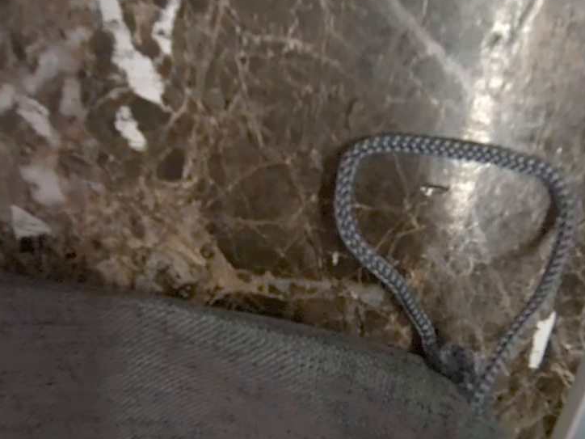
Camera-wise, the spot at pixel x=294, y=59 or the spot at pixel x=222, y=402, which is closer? The spot at pixel x=294, y=59.
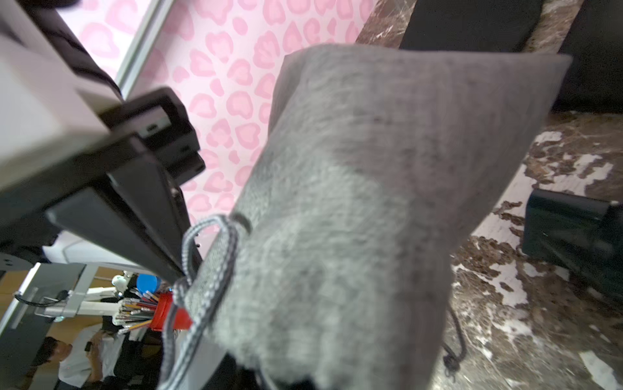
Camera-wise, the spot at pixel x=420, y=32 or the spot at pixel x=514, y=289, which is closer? The spot at pixel x=514, y=289.
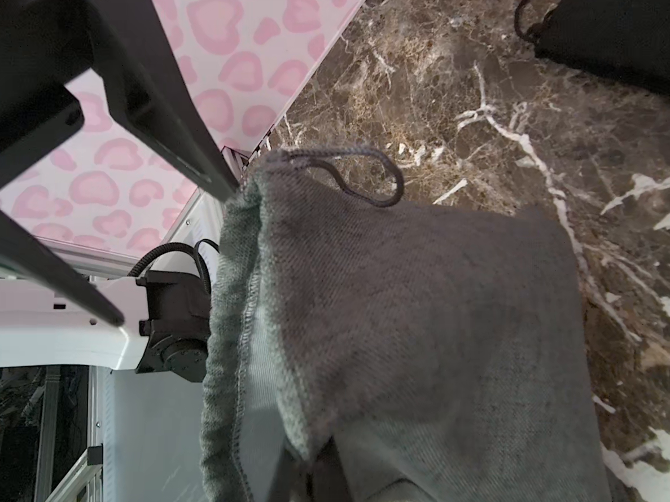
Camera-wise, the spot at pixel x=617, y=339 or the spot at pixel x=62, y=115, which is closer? The spot at pixel x=62, y=115.
